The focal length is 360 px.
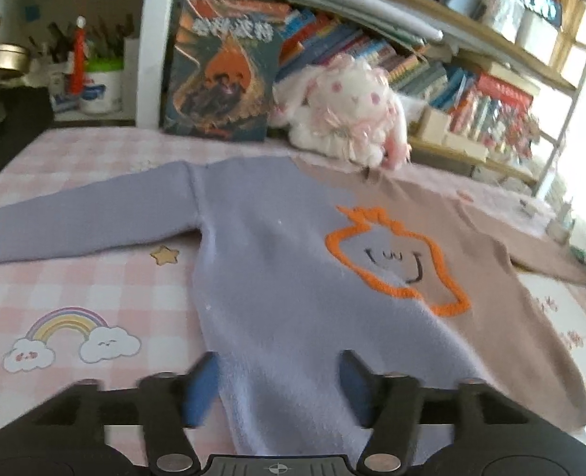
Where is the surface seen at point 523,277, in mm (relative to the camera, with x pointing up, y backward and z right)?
(-47, -419, 323)

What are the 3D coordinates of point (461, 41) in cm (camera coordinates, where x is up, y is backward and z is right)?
(49.3, -70.4, 41.2)

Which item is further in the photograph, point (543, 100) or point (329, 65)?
point (543, 100)

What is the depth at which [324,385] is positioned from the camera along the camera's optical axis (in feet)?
0.696

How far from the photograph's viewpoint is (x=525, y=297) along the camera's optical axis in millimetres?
358

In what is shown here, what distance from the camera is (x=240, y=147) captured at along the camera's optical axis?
0.531 m

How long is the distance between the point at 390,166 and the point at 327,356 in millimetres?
440

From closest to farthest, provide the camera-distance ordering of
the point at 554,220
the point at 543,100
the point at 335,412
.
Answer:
the point at 335,412, the point at 554,220, the point at 543,100

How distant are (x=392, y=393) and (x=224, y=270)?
21.1 centimetres

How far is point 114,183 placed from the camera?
365mm

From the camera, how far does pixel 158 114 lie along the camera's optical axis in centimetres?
52.7

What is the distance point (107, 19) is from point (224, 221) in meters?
0.644

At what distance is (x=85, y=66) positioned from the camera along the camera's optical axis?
19.82 inches

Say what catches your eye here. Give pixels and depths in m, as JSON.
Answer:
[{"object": "two-tone sweater", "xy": [279, 278], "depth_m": 0.283}]

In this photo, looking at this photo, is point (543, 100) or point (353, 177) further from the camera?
point (543, 100)

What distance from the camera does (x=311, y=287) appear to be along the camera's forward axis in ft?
0.923

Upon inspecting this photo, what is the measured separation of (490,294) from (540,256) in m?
0.239

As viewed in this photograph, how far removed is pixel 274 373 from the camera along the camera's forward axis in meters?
0.211
